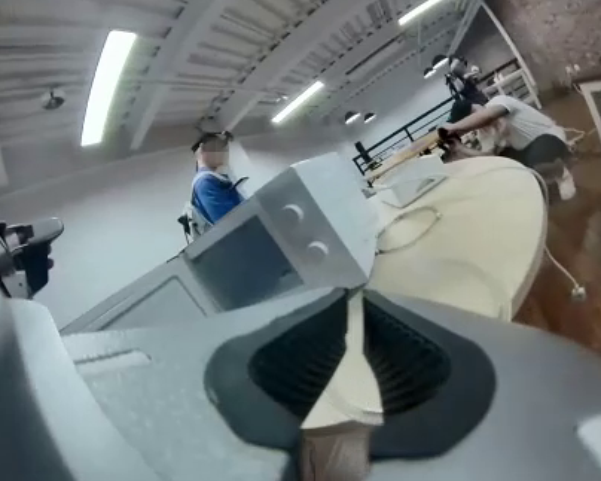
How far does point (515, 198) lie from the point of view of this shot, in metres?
0.260

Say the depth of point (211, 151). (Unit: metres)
1.249

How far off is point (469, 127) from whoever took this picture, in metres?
0.816

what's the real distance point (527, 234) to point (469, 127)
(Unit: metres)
1.002

